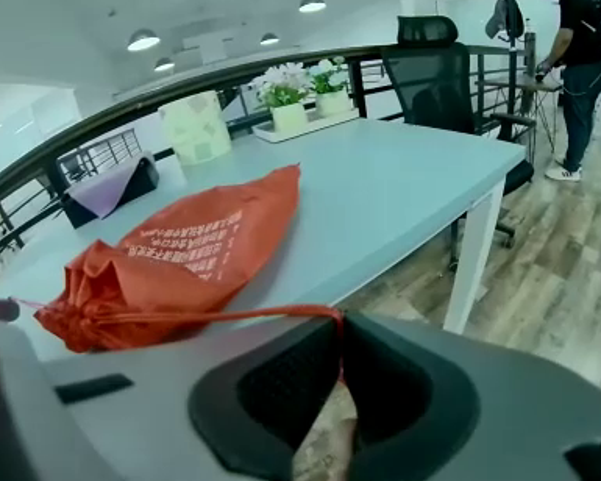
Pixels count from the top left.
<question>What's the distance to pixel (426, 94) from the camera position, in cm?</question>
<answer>91.1 centimetres</answer>
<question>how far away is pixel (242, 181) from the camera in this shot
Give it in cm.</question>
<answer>43.8 centimetres</answer>
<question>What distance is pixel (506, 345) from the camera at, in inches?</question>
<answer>25.5 inches</answer>
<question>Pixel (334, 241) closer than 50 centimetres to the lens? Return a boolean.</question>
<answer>True</answer>
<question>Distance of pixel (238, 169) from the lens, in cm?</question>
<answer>50.7 centimetres</answer>
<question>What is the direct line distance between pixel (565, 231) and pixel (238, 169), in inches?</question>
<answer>64.9 inches</answer>
